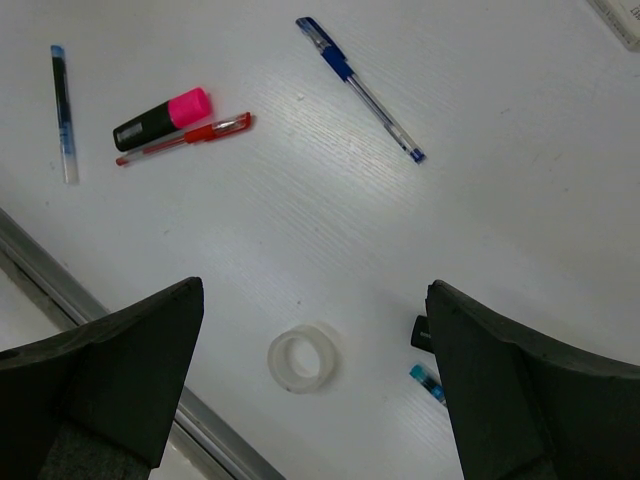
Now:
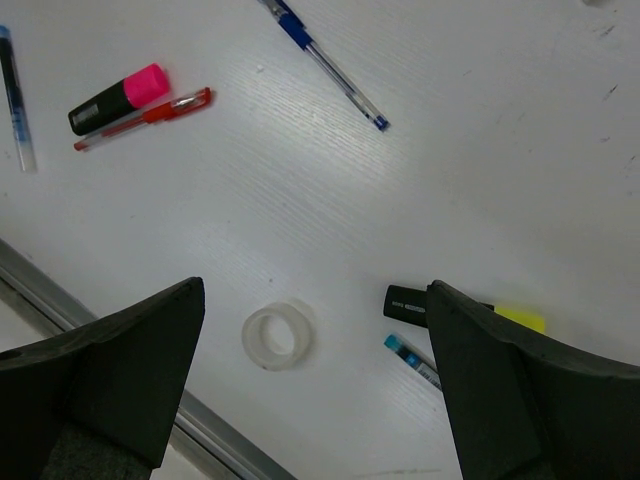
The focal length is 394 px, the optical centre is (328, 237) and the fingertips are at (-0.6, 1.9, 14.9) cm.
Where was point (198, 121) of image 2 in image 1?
[237, 144]
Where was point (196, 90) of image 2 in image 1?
[237, 114]
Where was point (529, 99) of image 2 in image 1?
[567, 139]
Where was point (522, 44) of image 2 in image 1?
[562, 85]
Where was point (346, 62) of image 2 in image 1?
[385, 95]
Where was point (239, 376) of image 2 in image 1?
[262, 396]
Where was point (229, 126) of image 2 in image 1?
[266, 150]
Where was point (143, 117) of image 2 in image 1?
[184, 137]
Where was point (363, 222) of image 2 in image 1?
[394, 251]
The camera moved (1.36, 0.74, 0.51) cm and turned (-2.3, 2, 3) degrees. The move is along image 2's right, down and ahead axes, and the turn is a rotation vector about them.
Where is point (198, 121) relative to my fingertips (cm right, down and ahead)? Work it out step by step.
In image 1: (237, 144)
Lens distortion: small
Corrected for the turn = (237, 144) rotated by (2.3, -2, -3) degrees = (216, 132)
Shift in x = 216 − 198 = 18 px
Pixels from centre = 216 − 328 = -112 px
Depth = (focal length × move right − pixels from centre × move ahead) / shift = (394 × 1.36 − (-112) × 0.51) / 18 = (535.84 − (-57.12)) / 18 = 592.96 / 18 = 32.9 cm
Right of the camera = (x − centre x) × depth / focal length = (198 − 328) × 32.9 / 394 = -10.9 cm
Down from the camera = (y − centre y) × depth / focal length = (121 − 237) × 32.9 / 394 = -9.7 cm
From the fingertips = (right, down, depth) − fingertips = (-10.9, -9.7, 32.9) − (-0.6, 1.9, 14.9) = (-10.3, -11.6, 18.0) cm
Would closing now pinch that exact spot? no
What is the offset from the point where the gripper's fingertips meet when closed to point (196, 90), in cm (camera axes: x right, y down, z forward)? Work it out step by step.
In image 1: (237, 114)
Lens distortion: small
Corrected for the turn = (237, 114) rotated by (2.3, -2, -3) degrees = (214, 101)
Shift in x = 214 − 196 = 18 px
Pixels from centre = 214 − 328 = -114 px
Depth = (focal length × move right − pixels from centre × move ahead) / shift = (394 × 1.36 − (-114) × 0.51) / 18 = (535.84 − (-58.14)) / 18 = 593.98 / 18 = 33.0 cm
Right of the camera ≈ -11.2 cm
Down from the camera ≈ -12.4 cm
From the fingertips = (right, down, depth) − fingertips = (-11.2, -12.4, 33.0) − (-0.6, 1.9, 14.9) = (-10.6, -14.3, 18.1) cm
Would closing now pinch that exact spot? no
